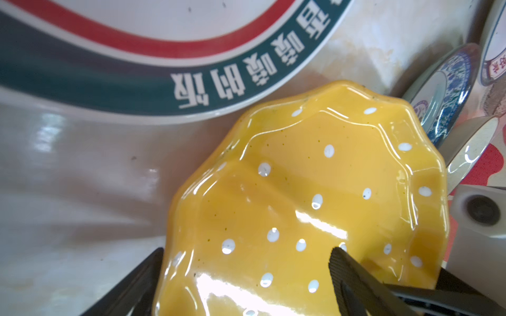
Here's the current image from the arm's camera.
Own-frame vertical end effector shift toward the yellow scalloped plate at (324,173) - Up
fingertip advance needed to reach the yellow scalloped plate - 4.7 cm
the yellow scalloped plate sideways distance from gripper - Right 5.6 cm
